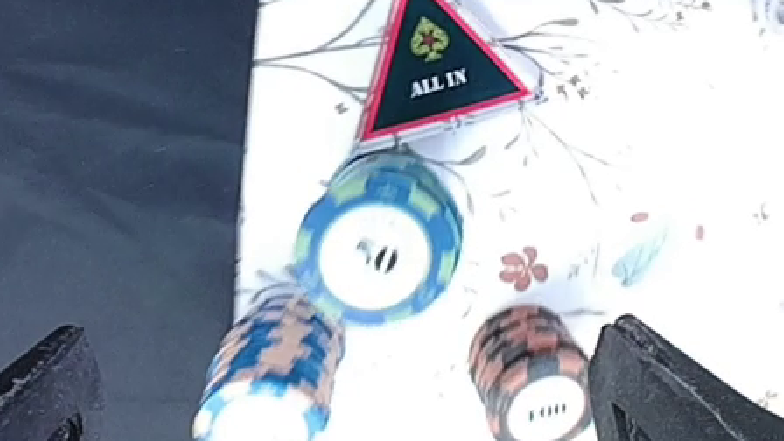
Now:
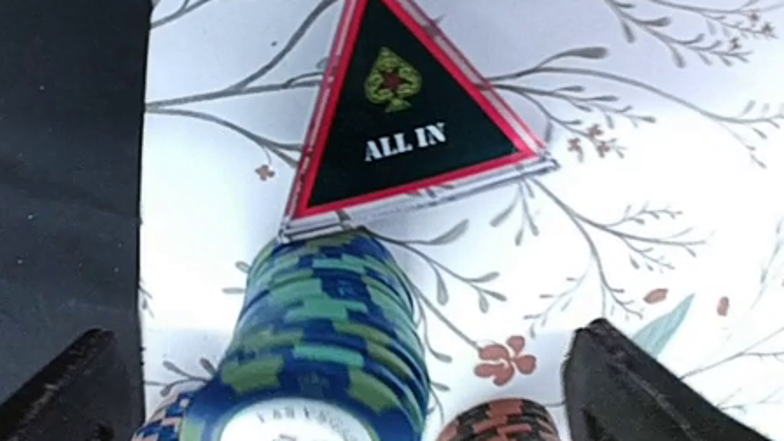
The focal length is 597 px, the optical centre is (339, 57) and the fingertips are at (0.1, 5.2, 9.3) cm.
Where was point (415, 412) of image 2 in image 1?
[454, 226]
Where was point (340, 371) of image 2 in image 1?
[405, 184]
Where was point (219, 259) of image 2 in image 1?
[307, 175]
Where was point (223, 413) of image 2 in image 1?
[327, 222]
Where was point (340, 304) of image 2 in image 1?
[400, 164]
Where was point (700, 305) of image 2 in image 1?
[679, 230]
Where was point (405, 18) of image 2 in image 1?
out of view
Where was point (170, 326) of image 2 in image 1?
[262, 240]
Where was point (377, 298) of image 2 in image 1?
[424, 170]
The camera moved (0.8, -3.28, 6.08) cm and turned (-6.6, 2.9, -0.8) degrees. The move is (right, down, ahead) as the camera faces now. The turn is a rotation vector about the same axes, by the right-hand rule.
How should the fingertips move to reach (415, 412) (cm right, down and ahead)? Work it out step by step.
Match in image 1: (454, 226)
Lens distortion: too large to triangulate
Depth ≈ 8.6 cm
Right of the camera ≈ 1.3 cm
Down from the camera ≈ 5.8 cm
Offset = (right, down, depth) - fingertips = (1.3, 5.8, 8.6) - (0.1, 5.2, 9.3) = (1.2, 0.6, -0.7) cm
Between the fingers? yes
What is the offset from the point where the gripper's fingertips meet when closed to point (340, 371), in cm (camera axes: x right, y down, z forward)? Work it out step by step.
Match in image 1: (405, 184)
Lens distortion: too large to triangulate
Depth ≈ 8.3 cm
Right of the camera ≈ 0.0 cm
Down from the camera ≈ 4.8 cm
Offset = (right, down, depth) - fingertips = (0.0, 4.8, 8.3) - (0.1, 5.2, 9.3) = (-0.1, -0.4, -1.0) cm
Between the fingers? yes
